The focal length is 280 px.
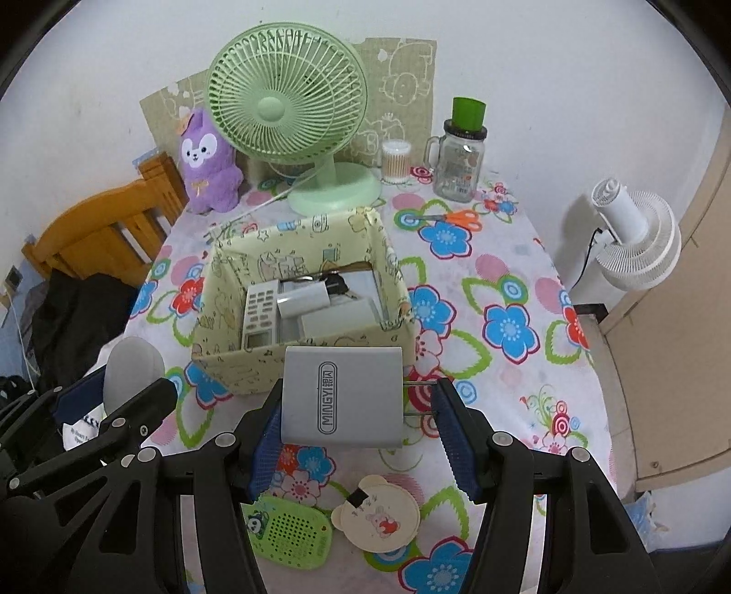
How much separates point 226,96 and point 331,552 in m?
0.52

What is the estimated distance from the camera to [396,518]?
210 millimetres

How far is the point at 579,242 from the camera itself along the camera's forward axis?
0.71 m

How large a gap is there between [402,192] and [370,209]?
0.718ft

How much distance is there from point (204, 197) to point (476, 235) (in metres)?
0.51

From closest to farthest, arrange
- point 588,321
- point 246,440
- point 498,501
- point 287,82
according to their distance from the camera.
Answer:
point 498,501, point 246,440, point 287,82, point 588,321

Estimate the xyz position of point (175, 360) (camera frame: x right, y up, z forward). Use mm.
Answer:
(-258, -66, 320)

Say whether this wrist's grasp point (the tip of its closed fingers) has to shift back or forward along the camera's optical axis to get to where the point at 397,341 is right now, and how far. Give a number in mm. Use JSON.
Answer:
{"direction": "forward", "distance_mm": 103}

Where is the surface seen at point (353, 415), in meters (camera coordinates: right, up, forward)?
(-0.004, -0.037, 0.096)

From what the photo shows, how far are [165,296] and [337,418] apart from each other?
43.6 cm

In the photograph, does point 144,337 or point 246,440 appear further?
point 144,337

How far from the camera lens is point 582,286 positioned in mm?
969

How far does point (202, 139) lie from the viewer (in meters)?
0.39

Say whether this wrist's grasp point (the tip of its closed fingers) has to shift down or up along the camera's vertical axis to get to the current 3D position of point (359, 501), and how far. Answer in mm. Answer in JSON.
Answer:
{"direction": "down", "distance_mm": 141}

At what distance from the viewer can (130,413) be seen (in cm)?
8.3

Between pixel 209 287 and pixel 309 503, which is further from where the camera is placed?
pixel 209 287

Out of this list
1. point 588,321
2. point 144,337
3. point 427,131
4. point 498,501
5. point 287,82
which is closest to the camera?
point 498,501

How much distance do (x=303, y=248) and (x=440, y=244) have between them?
20.5 cm

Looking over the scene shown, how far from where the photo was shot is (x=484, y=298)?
34.7cm

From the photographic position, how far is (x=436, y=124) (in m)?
0.46

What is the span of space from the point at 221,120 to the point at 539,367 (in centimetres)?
52.1

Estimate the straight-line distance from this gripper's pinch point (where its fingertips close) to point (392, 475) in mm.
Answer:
169

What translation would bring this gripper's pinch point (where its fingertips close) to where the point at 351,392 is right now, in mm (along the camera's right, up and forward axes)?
(-5, 8, -30)

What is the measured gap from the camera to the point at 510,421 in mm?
260

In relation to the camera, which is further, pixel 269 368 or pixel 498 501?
pixel 269 368

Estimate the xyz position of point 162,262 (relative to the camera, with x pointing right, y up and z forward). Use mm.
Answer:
(-381, 95, 428)

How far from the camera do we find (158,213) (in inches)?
22.50
